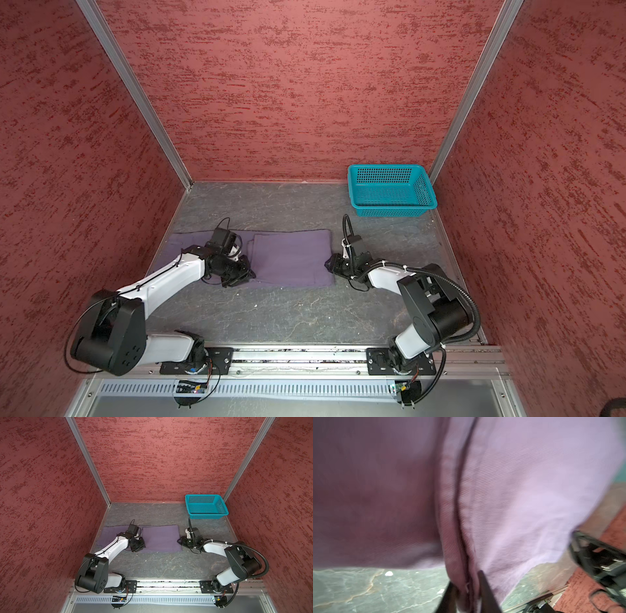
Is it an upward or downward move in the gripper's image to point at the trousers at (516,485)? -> up
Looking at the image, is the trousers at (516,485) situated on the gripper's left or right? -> right
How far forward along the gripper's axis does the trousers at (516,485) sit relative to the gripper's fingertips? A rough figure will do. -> 4 centimeters
